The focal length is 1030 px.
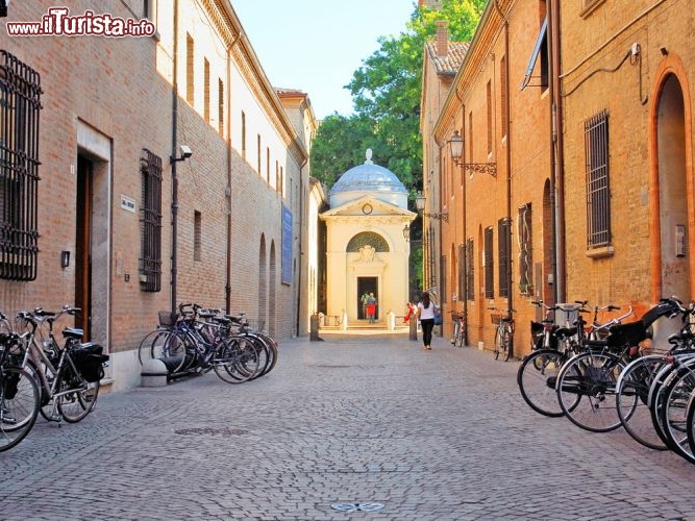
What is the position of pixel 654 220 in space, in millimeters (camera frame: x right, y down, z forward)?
(3444, -449, 11500)

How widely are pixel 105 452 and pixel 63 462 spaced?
534 millimetres

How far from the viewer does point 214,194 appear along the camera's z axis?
70.5ft

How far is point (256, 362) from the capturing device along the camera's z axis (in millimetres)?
15375

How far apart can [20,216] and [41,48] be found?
1943 mm

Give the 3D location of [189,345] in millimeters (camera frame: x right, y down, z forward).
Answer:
(-2330, 1249, 15102)

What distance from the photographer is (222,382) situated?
15352 mm

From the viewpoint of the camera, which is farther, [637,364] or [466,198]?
[466,198]

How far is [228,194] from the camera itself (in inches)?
921

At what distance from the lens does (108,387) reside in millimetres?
13266

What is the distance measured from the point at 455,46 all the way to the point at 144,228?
2763 centimetres

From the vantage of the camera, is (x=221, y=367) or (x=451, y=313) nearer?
(x=221, y=367)

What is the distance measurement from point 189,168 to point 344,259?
4413 cm

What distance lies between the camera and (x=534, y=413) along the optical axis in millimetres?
10648

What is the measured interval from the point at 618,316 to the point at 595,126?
8.83ft

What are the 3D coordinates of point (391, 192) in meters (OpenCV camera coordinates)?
(2.65, -4.14, 62.19)

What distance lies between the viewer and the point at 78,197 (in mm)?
13445

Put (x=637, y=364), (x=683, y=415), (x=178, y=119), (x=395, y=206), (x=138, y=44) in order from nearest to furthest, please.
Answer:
1. (x=683, y=415)
2. (x=637, y=364)
3. (x=138, y=44)
4. (x=178, y=119)
5. (x=395, y=206)

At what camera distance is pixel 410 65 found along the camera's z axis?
52187 millimetres

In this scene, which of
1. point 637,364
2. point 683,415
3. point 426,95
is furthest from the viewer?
point 426,95

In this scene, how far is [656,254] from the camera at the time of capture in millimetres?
11469

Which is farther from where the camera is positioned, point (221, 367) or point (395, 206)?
point (395, 206)

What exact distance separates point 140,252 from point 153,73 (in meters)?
2.94
